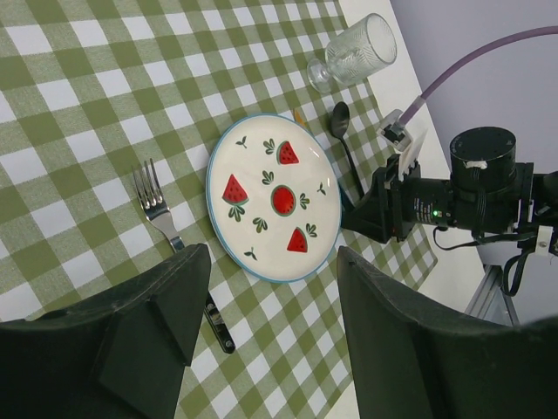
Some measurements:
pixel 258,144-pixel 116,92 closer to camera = pixel 116,92
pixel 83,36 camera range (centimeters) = 31.2
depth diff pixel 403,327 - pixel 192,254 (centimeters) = -6.0
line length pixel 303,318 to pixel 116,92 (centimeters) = 33.1
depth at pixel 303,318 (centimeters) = 43.6
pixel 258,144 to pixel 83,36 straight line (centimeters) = 20.4
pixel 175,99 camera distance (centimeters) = 36.3
